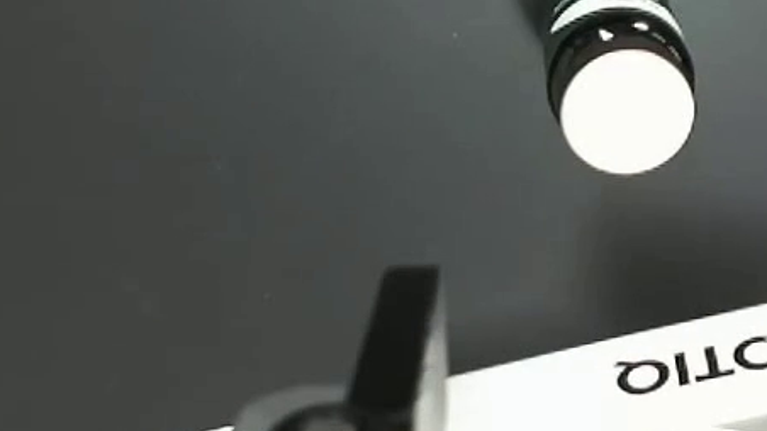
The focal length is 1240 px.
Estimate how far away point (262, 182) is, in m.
0.64
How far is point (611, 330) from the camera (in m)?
0.69
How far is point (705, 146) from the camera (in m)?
0.64
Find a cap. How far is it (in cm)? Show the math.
Position in the image: (627, 112)
Edge pixels: (559, 109), (694, 109)
Size in pixels = 694 - 559 = 135 px
Real size ≈ 5.5 cm
Distance = focal length * real size / size in pixels = 1240 * 5.5 / 135 = 50.5 cm
